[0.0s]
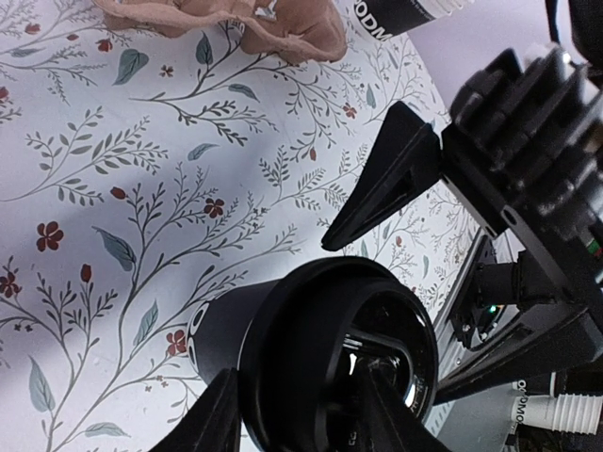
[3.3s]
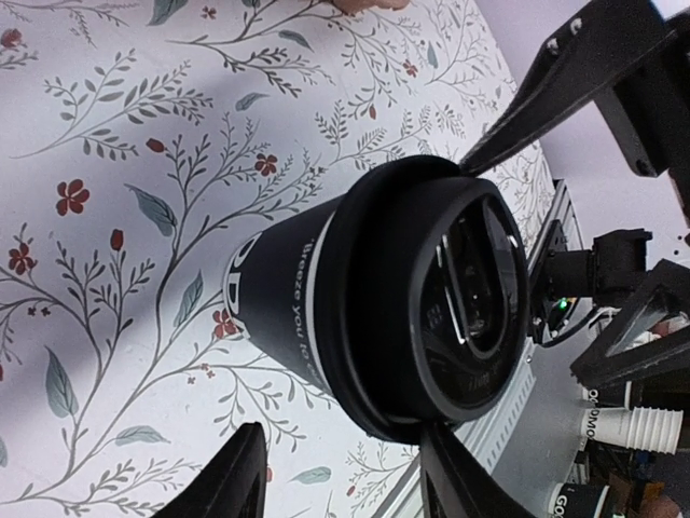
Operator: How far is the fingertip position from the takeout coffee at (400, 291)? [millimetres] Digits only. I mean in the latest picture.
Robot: 48
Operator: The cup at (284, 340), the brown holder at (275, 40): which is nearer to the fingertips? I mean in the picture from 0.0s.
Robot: cup
